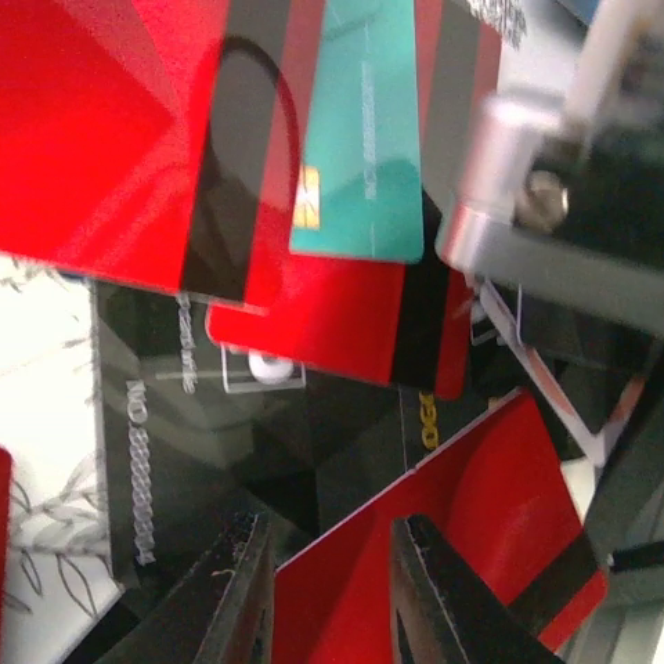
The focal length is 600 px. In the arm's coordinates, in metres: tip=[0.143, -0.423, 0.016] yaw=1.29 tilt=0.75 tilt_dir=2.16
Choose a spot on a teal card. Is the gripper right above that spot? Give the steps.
Teal card: at (361, 139)
Where the gripper would land: (307, 536)
Gap right in the image ≈ 0.011 m
Gap up in the image ≈ 0.073 m
Image right, in the arm's axes = (cos(yaw), sin(yaw)) = (cos(1.29), sin(1.29)) = (0.277, 0.961)
Image up, in the arm's axes = (-sin(yaw), cos(yaw)) = (-0.961, 0.277)
Move = gap right × image right + gap up × image up = 0.011 × (0.277, 0.961) + 0.073 × (-0.961, 0.277) = (-0.067, 0.031) m
New position = tip + move = (0.143, -0.423) + (-0.067, 0.031) = (0.076, -0.392) m
Length of the move = √((-0.067)² + 0.031²) = 0.074 m
Lined up (within 0.02 m)? 0.074 ≥ 0.02, so no
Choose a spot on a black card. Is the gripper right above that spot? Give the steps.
Black card: at (191, 443)
Where the gripper would land: (307, 536)
Gap right in the image ≈ -0.021 m
Gap up in the image ≈ 0.017 m
Image right, in the arm's axes = (cos(yaw), sin(yaw)) = (cos(1.29), sin(1.29)) = (0.277, 0.961)
Image up, in the arm's axes = (-sin(yaw), cos(yaw)) = (-0.961, 0.277)
Move = gap right × image right + gap up × image up = -0.021 × (0.277, 0.961) + 0.017 × (-0.961, 0.277) = (-0.022, -0.015) m
New position = tip + move = (0.143, -0.423) + (-0.022, -0.015) = (0.121, -0.438) m
Length of the move = √((-0.022)² + (-0.015)²) = 0.027 m
Lined up (within 0.02 m)? 0.027 ≥ 0.02, so no
